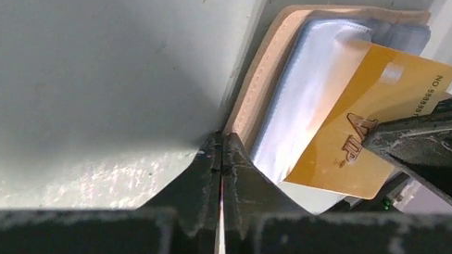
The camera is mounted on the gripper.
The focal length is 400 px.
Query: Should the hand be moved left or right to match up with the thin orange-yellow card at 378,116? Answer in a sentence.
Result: To line up with the thin orange-yellow card at 378,116, the gripper must shift right.
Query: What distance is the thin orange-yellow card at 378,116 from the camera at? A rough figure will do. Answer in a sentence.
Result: Along the camera's viewing axis, the thin orange-yellow card at 378,116 is 19 centimetres out.
